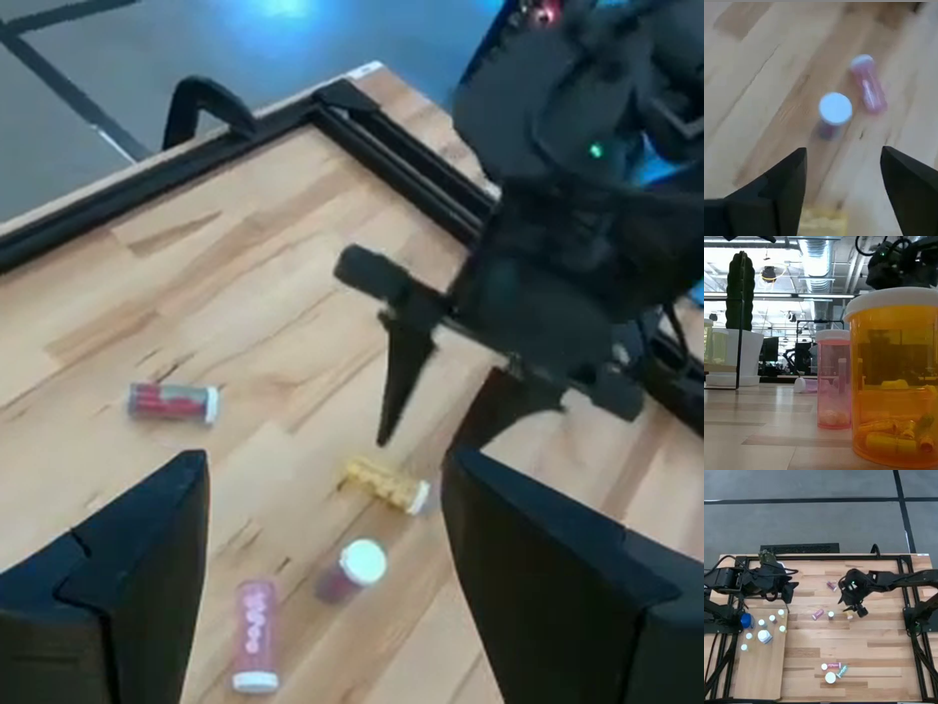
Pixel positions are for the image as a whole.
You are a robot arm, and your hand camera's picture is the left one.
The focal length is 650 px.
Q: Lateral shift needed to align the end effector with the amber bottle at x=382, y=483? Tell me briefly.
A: About 7.8 cm to the right.
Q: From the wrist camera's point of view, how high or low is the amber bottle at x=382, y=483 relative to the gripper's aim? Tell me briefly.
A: 19.9 cm down.
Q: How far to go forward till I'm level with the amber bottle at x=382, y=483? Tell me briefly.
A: About 34.1 cm, forward only.
